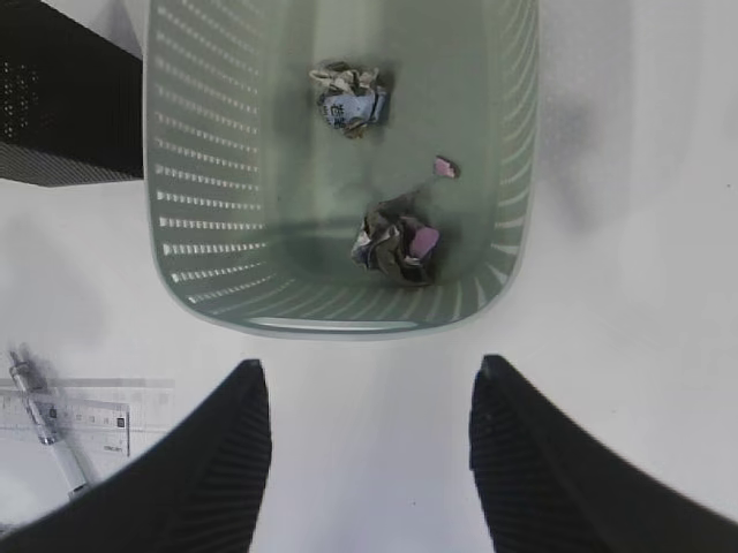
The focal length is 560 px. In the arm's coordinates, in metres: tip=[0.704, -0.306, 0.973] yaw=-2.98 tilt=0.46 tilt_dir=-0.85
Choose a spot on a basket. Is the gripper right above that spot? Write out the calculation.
Basket: at (346, 311)
Where the gripper would land: (434, 300)
Offset right in the picture: about -0.038 m
Offset up in the picture: about -0.006 m
Picture right, in the arm's axes = (cos(yaw), sin(yaw)) = (cos(-2.98), sin(-2.98)) = (-0.987, -0.161)
Picture up, in the arm's axes = (-sin(yaw), cos(yaw)) = (0.161, -0.987)
Move = offset right * picture right + offset up * picture up = -0.038 * (-0.987, -0.161) + (-0.006) * (0.161, -0.987) = (0.037, 0.012) m
Target = tip + move = (0.704, -0.306) + (0.037, 0.012) = (0.741, -0.294) m
Distance to move = sqrt(0.037^2 + 0.012^2) = 0.039 m
Lined up (within 0.02 m)? 0.039 >= 0.02, so no
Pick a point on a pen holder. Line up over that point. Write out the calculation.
Pen holder: at (58, 104)
Where the gripper would land: (434, 300)
Offset right in the picture: about -0.178 m
Offset up in the picture: about 0.091 m
Picture right, in the arm's axes = (cos(yaw), sin(yaw)) = (cos(-2.98), sin(-2.98)) = (-0.987, -0.161)
Picture up, in the arm's axes = (-sin(yaw), cos(yaw)) = (0.161, -0.987)
Move = offset right * picture right + offset up * picture up = -0.178 * (-0.987, -0.161) + 0.091 * (0.161, -0.987) = (0.190, -0.061) m
Target = tip + move = (0.704, -0.306) + (0.190, -0.061) = (0.894, -0.367) m
Distance to move = sqrt(0.190^2 + (-0.061)^2) = 0.200 m
Already lined up (within 0.02 m)? 0.200 >= 0.02, so no
